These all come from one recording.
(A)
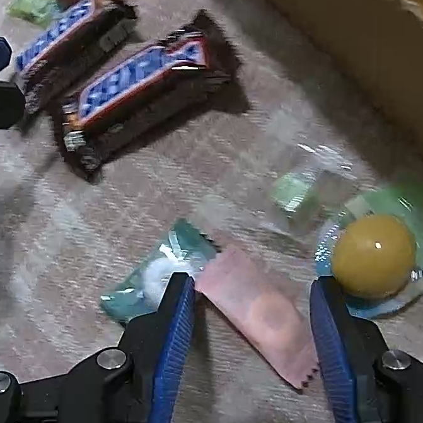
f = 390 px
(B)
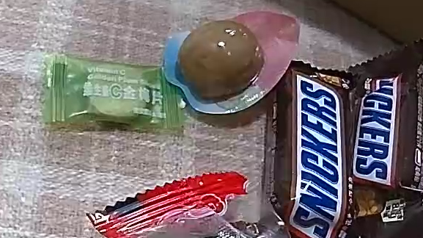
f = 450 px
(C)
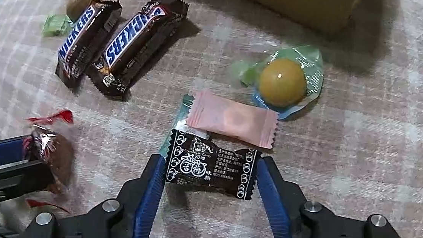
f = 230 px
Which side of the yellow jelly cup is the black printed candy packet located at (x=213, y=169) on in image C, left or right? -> left
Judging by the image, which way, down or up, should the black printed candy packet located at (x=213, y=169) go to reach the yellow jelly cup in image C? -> up
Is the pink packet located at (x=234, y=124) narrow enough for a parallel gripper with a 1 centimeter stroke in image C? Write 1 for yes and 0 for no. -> 0
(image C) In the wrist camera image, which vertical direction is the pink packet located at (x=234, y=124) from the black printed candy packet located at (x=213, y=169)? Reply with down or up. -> up
